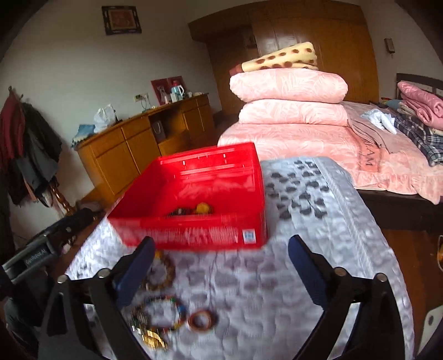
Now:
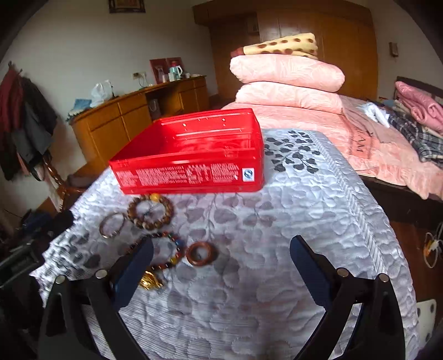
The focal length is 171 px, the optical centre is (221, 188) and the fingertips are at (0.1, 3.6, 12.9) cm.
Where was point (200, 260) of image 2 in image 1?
[201, 327]
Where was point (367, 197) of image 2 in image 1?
[378, 241]
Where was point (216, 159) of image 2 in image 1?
[214, 223]
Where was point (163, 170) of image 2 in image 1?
[161, 231]
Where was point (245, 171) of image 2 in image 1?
[245, 232]
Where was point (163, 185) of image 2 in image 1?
[163, 244]
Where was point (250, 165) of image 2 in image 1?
[250, 226]
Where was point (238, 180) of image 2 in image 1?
[239, 242]
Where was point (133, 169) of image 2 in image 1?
[131, 228]
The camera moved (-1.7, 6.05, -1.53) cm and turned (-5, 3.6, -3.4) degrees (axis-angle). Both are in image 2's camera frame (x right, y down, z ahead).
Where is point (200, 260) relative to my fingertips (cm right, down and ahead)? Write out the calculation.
Same point in image 1: (201, 327)
Lens distortion: too large to triangulate
Depth by eye ~ 16.1 cm
Right of the camera ~ -2.1 cm
Down from the camera ~ 7.3 cm
Offset = (right, down, depth) - fingertips = (-2.1, 7.3, 16.1) - (0.1, 3.6, 12.9) = (-2.2, 3.7, 3.2) cm
Would closing now pinch that exact spot? no
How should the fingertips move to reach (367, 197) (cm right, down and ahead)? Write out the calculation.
Same point in image 1: (378, 241)
Lens distortion: too large to triangulate
Depth by eye ~ 19.2 cm
Right of the camera ~ 22.7 cm
Down from the camera ~ 1.3 cm
Offset = (right, down, depth) - fingertips = (22.7, 1.3, 19.2) - (0.1, 3.6, 12.9) = (22.6, -2.3, 6.3) cm
Would closing now pinch that exact spot? no
